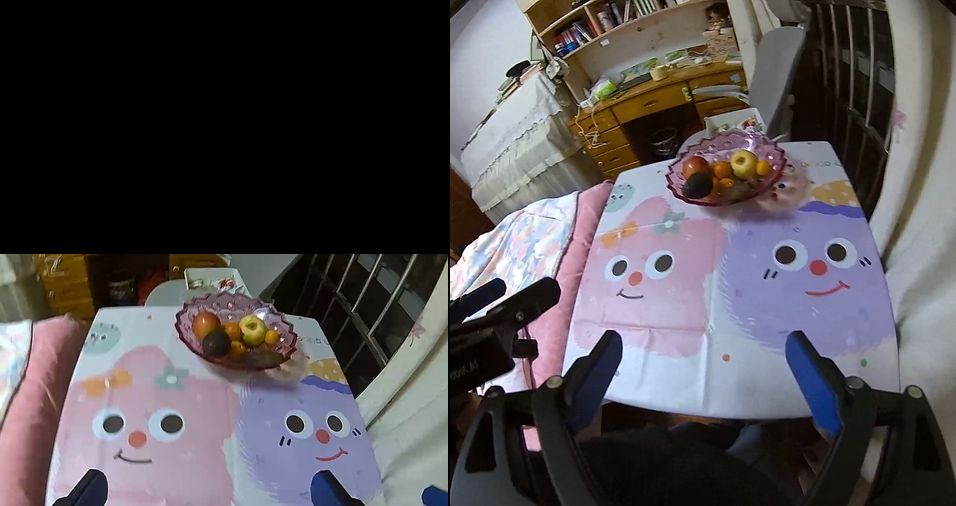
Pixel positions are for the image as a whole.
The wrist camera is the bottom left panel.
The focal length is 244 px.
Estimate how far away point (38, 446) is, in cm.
55.0
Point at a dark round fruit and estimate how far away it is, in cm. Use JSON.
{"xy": [216, 343], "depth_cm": 43.5}
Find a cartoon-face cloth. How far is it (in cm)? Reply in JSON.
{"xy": [168, 475], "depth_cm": 39.2}
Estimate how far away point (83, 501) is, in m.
0.086
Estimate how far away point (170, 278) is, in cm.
127.7
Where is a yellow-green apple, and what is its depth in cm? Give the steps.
Location: (252, 329)
Edges: (245, 315), (259, 344)
Span in pixels = √((259 − 245)² + (344 − 315)²) = 32 px
Physical span ≈ 7.4 cm
Distance = focal length × physical span ÷ span in pixels = 244 × 7.4 ÷ 32 = 56.4 cm
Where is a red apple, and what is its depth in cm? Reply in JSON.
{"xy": [205, 324], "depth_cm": 49.0}
